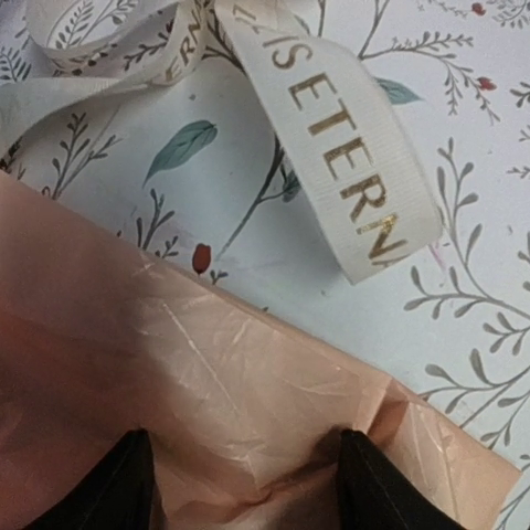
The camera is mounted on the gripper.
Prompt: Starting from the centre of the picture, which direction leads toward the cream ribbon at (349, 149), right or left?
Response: Right

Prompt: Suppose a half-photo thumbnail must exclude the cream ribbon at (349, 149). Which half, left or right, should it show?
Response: Left

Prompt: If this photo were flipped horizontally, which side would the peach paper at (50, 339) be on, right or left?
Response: Right

